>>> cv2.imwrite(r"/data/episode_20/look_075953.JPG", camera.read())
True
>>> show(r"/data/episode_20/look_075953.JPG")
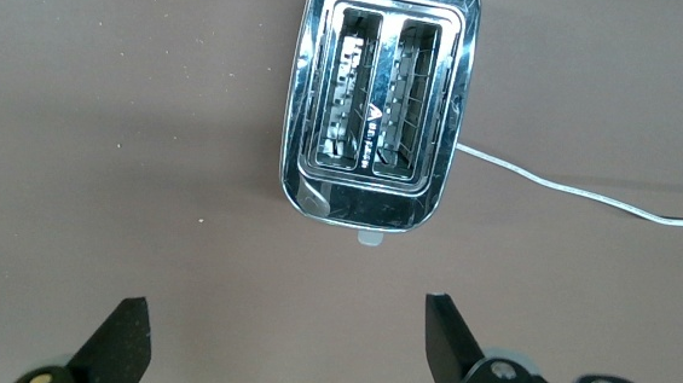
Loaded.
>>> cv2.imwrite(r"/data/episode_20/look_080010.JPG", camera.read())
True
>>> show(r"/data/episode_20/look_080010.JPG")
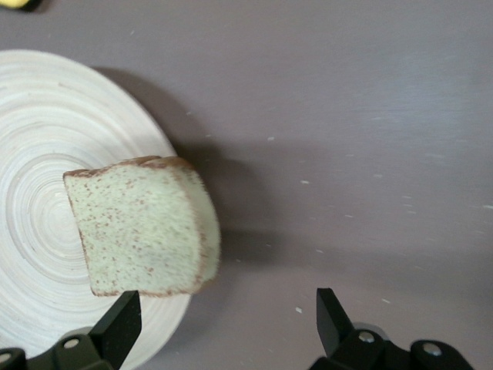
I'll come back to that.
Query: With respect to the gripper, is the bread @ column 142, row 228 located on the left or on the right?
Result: left
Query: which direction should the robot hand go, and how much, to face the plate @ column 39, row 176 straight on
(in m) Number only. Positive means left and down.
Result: [0.193, -0.054]
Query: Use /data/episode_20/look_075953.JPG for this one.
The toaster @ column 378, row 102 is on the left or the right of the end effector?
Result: right
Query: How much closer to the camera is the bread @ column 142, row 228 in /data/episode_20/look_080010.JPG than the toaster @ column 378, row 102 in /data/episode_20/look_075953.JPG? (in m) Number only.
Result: 0.188
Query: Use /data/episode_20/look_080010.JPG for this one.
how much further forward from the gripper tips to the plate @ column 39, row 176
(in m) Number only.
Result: 0.135
